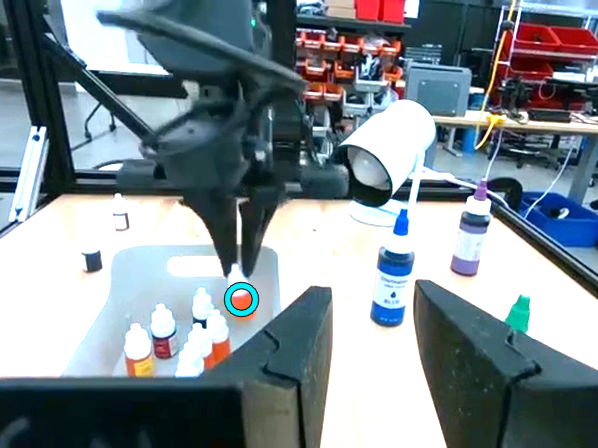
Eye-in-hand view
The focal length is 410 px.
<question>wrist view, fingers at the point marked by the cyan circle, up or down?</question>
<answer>down</answer>
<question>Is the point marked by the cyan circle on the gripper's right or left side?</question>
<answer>left</answer>
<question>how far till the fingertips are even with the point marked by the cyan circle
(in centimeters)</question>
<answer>20.4</answer>
